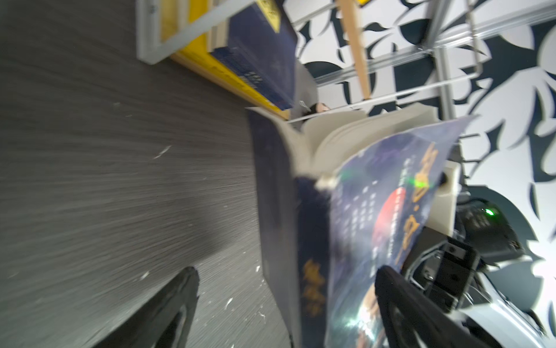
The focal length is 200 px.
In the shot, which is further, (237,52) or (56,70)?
(237,52)

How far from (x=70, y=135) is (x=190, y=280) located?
15.7 centimetres

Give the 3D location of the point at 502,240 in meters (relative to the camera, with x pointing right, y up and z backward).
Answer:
(0.259, -0.072, -0.217)

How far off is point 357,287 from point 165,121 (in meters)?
0.24

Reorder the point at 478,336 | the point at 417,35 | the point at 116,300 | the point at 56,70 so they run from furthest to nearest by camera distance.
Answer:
the point at 417,35 > the point at 478,336 > the point at 116,300 > the point at 56,70

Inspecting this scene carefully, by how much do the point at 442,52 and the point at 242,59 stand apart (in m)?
0.79

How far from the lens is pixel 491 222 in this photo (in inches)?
8.80

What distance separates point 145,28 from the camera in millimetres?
202

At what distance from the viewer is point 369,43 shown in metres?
0.66

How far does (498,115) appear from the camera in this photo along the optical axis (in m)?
0.60

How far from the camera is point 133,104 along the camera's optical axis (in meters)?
0.20

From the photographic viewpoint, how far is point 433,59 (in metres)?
0.68

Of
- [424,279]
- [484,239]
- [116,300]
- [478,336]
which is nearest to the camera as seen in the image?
[116,300]

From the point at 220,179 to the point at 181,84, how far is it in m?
0.13

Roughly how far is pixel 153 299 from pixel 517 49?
1034 mm

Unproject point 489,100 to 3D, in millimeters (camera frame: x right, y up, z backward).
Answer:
(699, 225, -608)

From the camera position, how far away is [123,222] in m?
0.19

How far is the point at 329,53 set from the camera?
697mm

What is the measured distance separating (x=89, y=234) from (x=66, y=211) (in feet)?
0.08

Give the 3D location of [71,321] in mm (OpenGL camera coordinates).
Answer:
(-151, -101, -155)

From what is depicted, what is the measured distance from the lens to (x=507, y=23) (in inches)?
22.32

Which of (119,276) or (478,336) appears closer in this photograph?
(119,276)

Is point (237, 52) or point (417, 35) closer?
point (237, 52)
